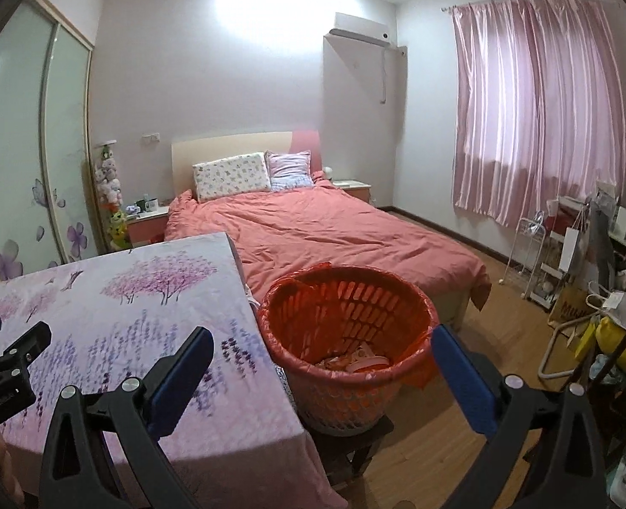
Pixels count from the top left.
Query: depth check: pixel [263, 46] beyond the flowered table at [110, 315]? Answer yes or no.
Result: Yes
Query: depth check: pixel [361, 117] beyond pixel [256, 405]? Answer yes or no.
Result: Yes
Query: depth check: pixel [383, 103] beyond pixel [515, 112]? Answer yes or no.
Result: Yes
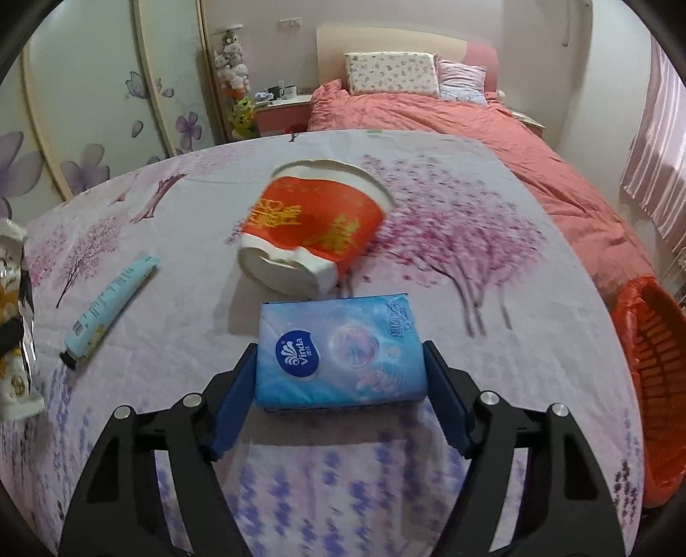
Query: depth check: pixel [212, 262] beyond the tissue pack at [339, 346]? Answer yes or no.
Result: Yes
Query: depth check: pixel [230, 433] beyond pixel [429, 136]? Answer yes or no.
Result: No
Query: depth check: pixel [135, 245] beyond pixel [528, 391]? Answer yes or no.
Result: Yes
